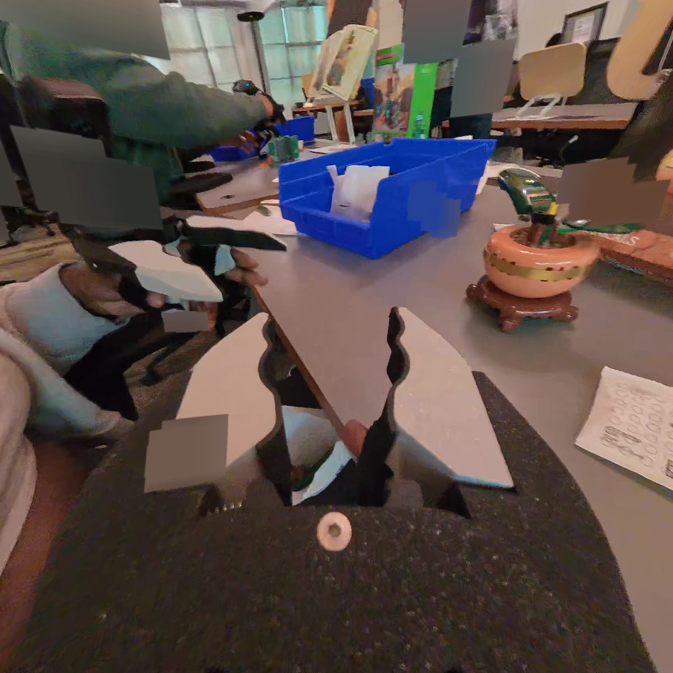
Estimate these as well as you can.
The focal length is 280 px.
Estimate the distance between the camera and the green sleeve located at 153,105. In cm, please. 62.2
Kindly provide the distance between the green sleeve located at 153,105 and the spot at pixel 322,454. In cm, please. 80.9
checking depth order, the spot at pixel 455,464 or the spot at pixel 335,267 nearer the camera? spot at pixel 455,464
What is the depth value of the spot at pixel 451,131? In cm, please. 100.1
